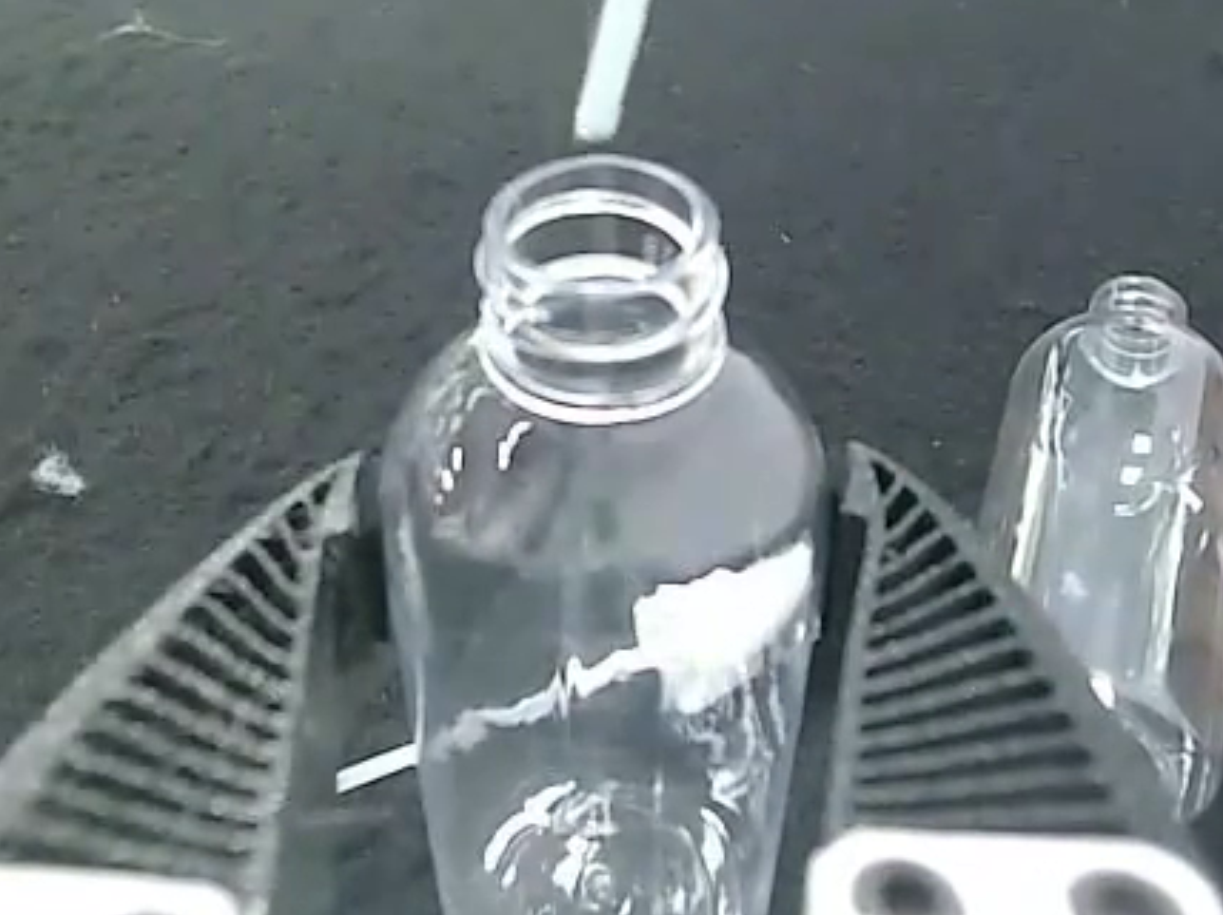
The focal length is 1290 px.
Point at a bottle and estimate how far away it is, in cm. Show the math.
Location: (602, 474)
Endpoints: (389, 562), (819, 562)
Size in the image = 819 - 389 = 430 px
Actual size ≈ 4.0 cm
Depth = focal length × actual size / size in the image = 1290 × 4.0 / 430 = 12.0 cm
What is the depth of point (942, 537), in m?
0.114
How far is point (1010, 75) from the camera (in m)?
0.393
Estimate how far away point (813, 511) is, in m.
0.120
